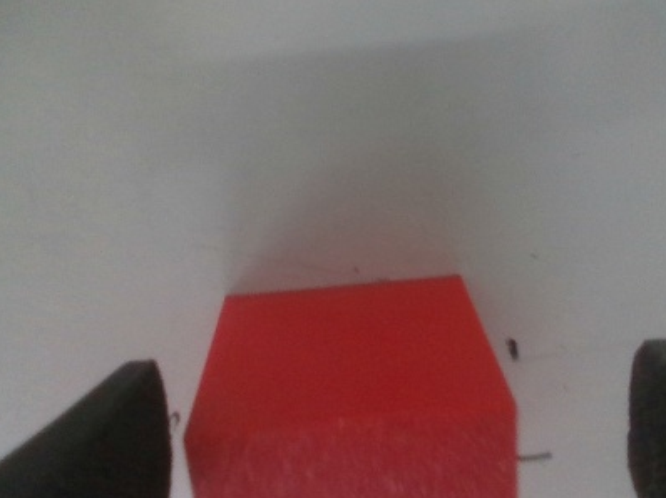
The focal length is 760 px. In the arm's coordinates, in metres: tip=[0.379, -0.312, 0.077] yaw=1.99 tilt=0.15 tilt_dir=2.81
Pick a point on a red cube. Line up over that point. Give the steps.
Red cube: at (353, 418)
Where the gripper would land: (413, 402)
Offset right in the image ≈ -0.010 m
Offset up in the image ≈ 0.002 m
Image right, in the arm's axes = (cos(yaw), sin(yaw)) = (cos(1.99), sin(1.99)) = (-0.407, 0.913)
Image up, in the arm's axes = (-sin(yaw), cos(yaw)) = (-0.913, -0.407)
Move = offset right × image right + offset up × image up = -0.010 × (-0.407, 0.913) + 0.002 × (-0.913, -0.407) = (0.002, -0.010) m
Target = tip + move = (0.379, -0.312) + (0.002, -0.010) = (0.381, -0.322) m
Length of the move = √(0.002² + (-0.010)²) = 0.010 m
Already lined up (within 0.02 m)? 0.010 < 0.02, so yes
